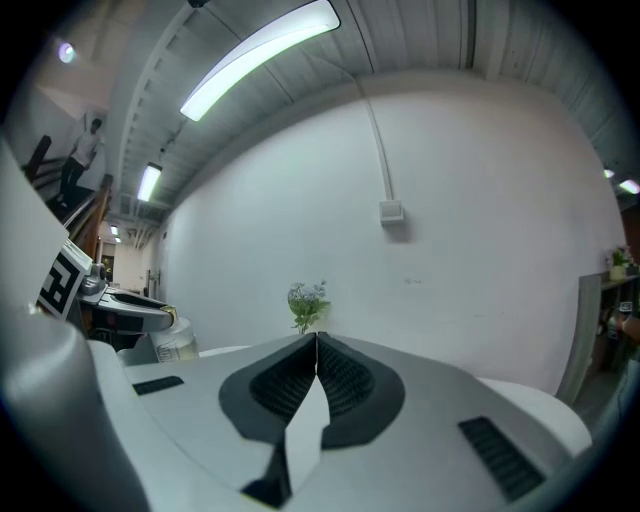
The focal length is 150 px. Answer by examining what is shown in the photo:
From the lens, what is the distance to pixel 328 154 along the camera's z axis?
0.703 m

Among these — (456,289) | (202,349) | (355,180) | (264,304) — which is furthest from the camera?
(202,349)

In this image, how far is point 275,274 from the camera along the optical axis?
2.451 ft

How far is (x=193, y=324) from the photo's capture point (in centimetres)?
115.7

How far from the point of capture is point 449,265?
1.406ft

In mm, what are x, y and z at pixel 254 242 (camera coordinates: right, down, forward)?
(-389, -81, 850)

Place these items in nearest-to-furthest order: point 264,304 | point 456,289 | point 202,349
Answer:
point 456,289 → point 264,304 → point 202,349

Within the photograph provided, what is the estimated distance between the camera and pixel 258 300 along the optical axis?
780 mm

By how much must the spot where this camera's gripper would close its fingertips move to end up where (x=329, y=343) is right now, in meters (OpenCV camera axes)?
(0.013, 0.006, -0.013)

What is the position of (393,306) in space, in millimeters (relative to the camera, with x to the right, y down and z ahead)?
(262, 181, 496)

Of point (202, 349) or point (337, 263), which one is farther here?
point (202, 349)

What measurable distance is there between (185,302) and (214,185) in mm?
1290

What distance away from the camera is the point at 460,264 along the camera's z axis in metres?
0.411

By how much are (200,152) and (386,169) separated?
209.4cm

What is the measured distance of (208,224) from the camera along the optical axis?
118.3 cm

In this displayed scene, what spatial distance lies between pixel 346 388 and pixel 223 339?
1.216 metres

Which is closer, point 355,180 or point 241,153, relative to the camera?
point 355,180

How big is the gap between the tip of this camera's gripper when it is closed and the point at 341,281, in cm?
49.9

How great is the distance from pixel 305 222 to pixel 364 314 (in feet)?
1.573

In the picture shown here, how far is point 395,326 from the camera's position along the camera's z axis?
48.1 cm

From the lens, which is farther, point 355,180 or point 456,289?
point 355,180

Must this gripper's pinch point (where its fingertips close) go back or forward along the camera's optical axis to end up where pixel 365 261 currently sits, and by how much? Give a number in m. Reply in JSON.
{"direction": "forward", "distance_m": 0.457}

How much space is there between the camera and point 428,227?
47.5cm

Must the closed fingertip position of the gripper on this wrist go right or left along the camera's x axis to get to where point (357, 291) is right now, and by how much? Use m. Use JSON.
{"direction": "right", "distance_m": 0.150}

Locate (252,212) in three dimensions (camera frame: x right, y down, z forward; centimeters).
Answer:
(-43.3, -27.9, 89.9)

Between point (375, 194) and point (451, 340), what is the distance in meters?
0.621

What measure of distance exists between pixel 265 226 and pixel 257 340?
2.133 ft
